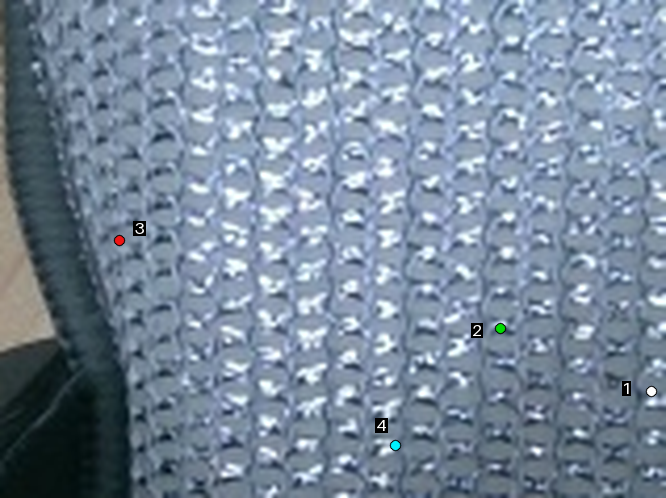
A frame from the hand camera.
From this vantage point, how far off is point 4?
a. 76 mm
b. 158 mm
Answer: a
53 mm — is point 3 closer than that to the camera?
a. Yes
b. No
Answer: b
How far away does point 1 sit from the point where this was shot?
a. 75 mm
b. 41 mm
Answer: a
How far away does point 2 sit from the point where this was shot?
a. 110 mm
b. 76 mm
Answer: b
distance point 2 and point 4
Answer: 13 mm
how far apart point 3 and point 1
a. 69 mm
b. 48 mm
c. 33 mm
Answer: b
